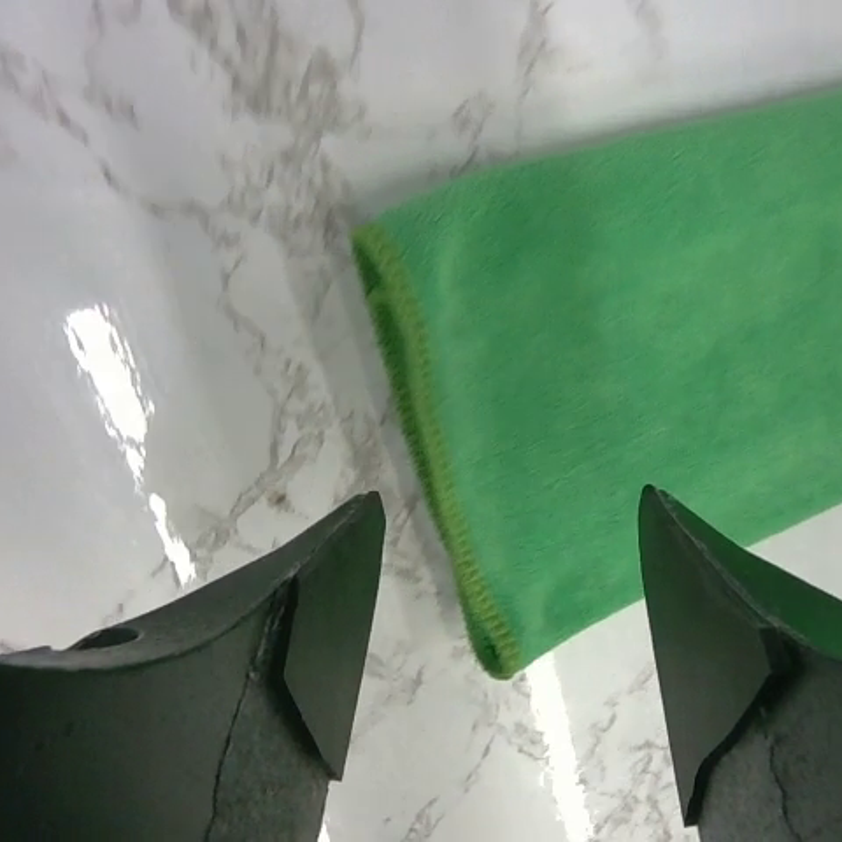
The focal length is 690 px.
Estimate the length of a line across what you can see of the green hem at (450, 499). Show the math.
Physical size ≈ 13.9 cm
Edge pixels: (369, 224), (502, 677)
Apparent size = √((502 − 369)² + (677 − 224)²) = 472 px
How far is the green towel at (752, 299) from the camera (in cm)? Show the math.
Physical size ≈ 14.4 cm
Edge pixels: (703, 121), (812, 513)
Apparent size = √((812 − 703)² + (513 − 121)²) = 407 px
Distance = focal length × physical size / apparent size = 690 × 14.4 / 407 = 24.4 cm
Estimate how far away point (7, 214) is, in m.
0.158
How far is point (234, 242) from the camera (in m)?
0.177
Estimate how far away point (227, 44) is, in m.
0.165
